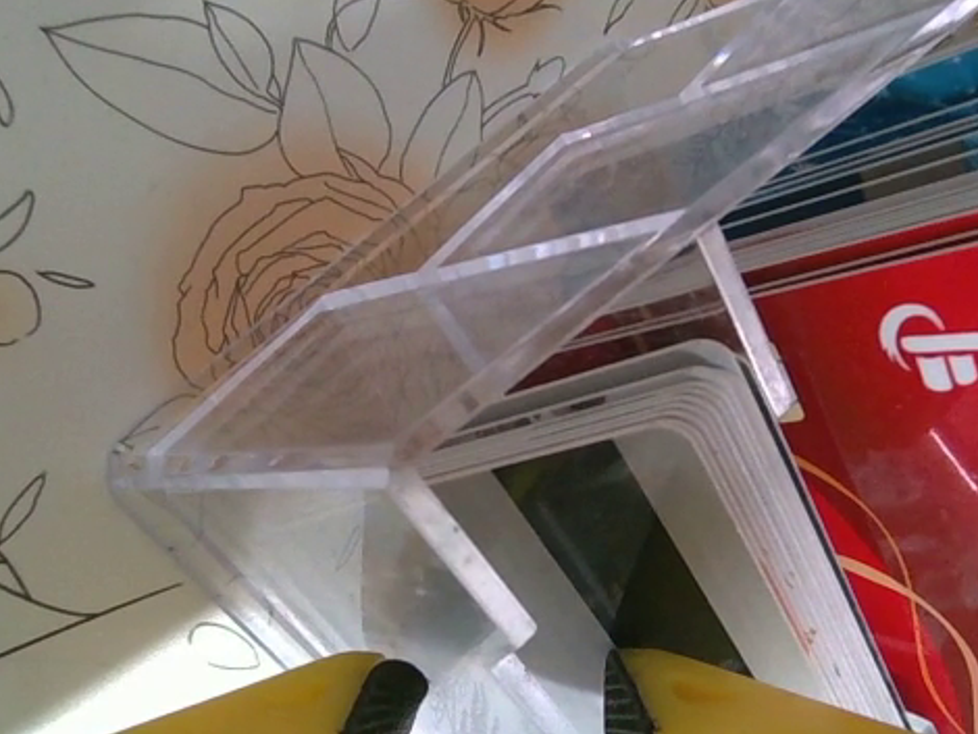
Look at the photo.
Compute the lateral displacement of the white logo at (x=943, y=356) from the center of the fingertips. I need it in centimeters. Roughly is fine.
4 centimeters right

